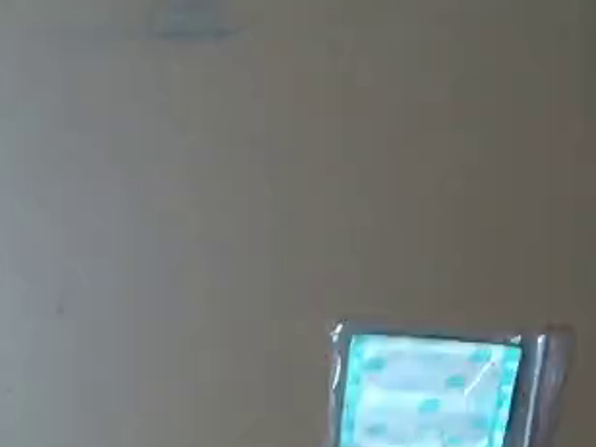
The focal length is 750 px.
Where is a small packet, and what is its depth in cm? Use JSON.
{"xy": [420, 403], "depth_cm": 40.7}
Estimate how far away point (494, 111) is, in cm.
35.3
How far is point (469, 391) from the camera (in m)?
0.41
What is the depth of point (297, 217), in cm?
36.9
